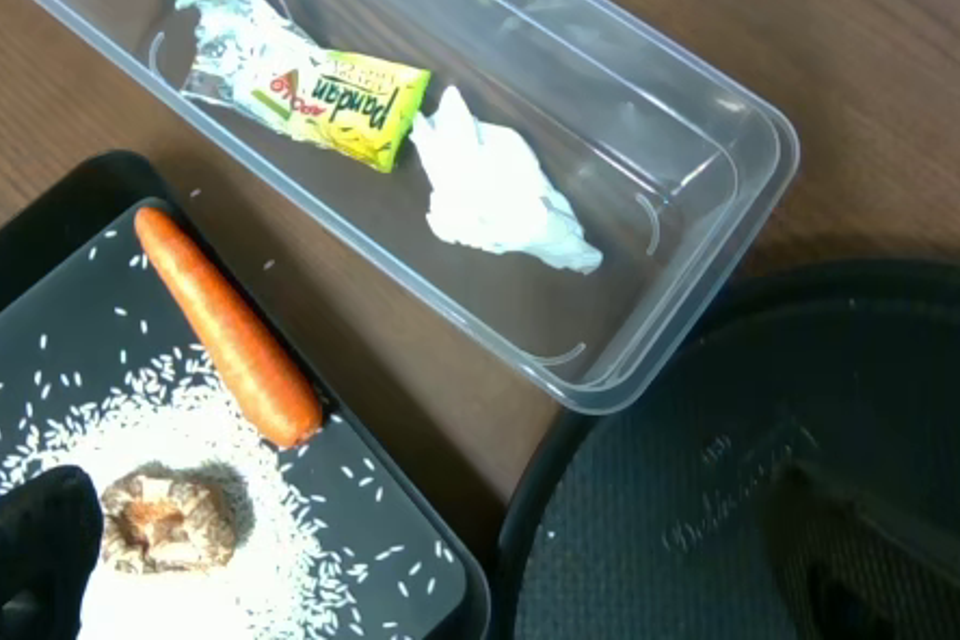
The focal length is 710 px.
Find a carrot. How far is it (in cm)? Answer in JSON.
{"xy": [264, 381], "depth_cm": 31.0}
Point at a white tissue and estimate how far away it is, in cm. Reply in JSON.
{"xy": [500, 210], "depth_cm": 31.5}
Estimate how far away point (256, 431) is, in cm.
32.3
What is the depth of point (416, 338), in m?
0.34
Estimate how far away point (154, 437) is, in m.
0.33
